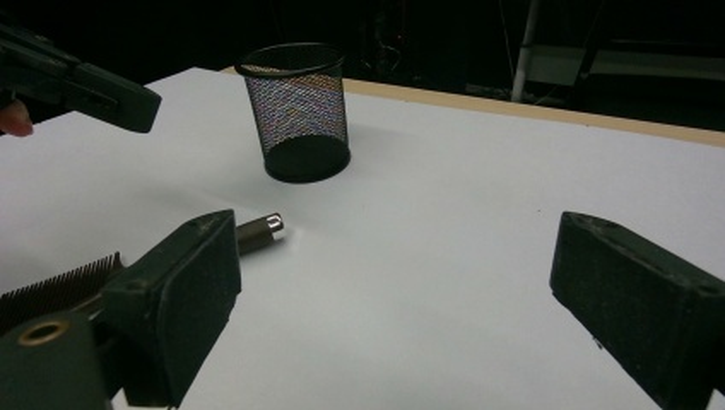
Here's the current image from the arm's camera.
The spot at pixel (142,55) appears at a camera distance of 51in.
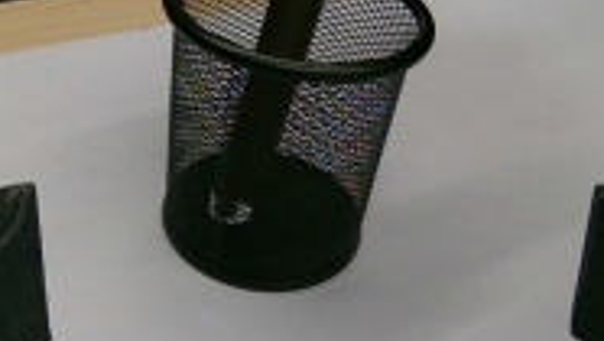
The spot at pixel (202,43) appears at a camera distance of 8in.
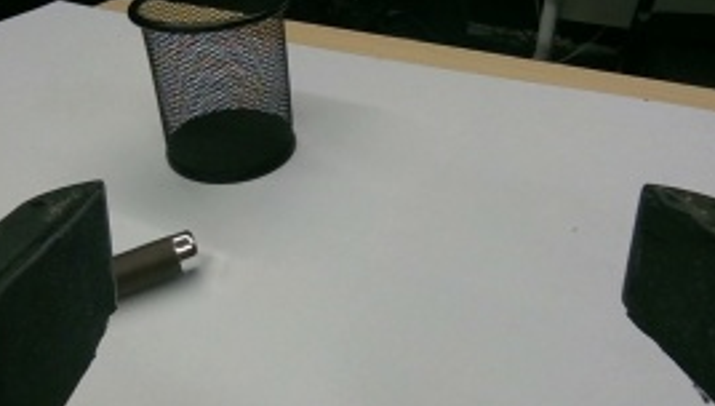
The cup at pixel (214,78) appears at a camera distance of 12in.
